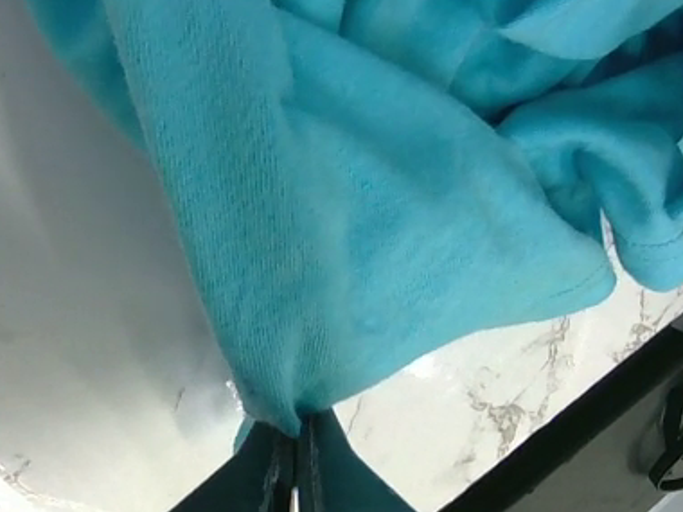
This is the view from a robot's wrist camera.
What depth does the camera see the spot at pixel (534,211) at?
around 14.8 cm
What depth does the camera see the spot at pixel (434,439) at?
around 23.4 cm
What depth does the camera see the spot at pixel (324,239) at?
around 11.7 cm
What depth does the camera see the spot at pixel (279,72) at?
around 10.6 cm
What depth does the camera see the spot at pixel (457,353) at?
around 21.9 cm
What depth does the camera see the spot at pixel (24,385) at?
around 13.4 cm
